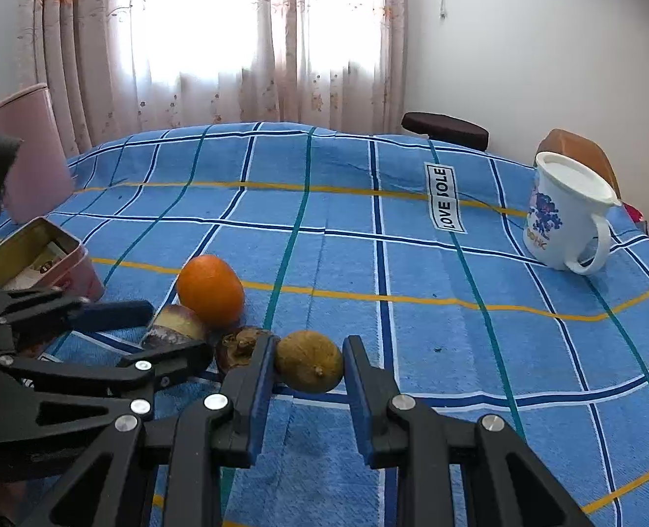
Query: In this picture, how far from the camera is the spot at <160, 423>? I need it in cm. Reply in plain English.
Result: Close to 6.6 centimeters.
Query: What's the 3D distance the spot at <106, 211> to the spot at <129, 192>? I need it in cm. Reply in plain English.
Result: Somewhere around 4.8 centimeters.
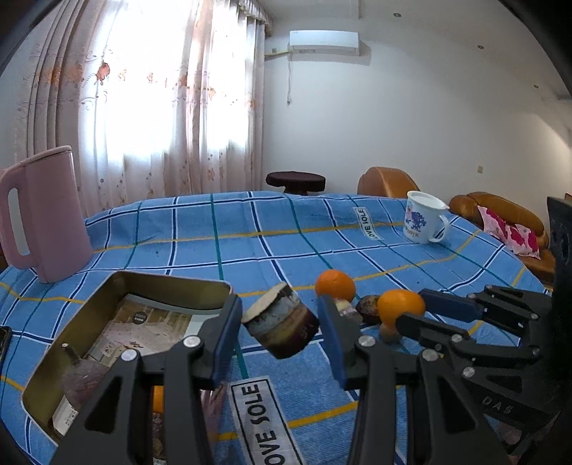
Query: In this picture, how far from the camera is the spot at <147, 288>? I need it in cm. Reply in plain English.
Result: Close to 20.8 centimeters.
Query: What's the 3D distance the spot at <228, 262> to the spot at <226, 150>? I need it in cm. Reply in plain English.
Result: Somewhere around 174.6 centimeters.
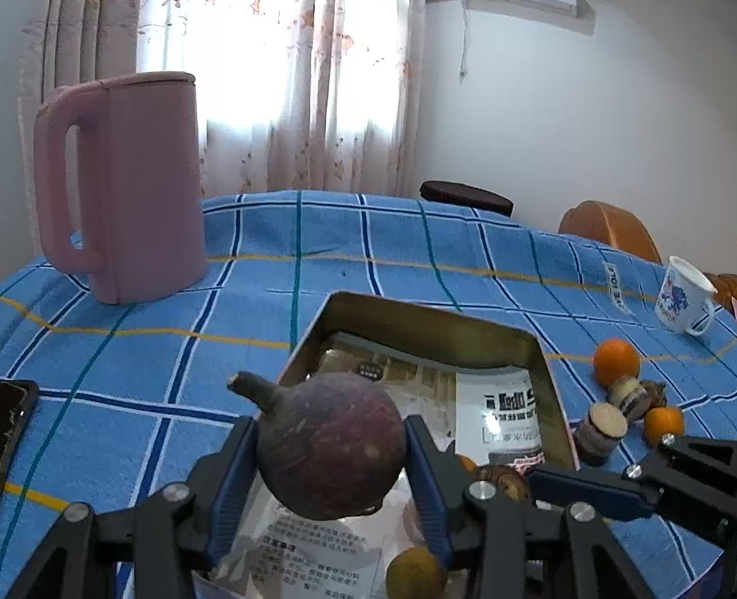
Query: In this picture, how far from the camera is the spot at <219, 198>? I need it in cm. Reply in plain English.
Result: Close to 41.5 centimeters.
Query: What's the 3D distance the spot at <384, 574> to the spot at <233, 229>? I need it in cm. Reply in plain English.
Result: Somewhere around 39.0 centimeters.
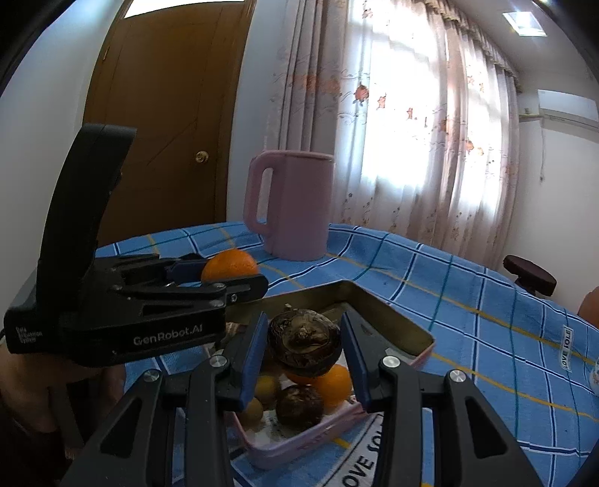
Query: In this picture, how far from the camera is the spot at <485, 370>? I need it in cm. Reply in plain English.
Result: Close to 19.1 centimeters.
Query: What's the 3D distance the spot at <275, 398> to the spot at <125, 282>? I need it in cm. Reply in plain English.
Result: Somewhere around 14.5 centimeters.
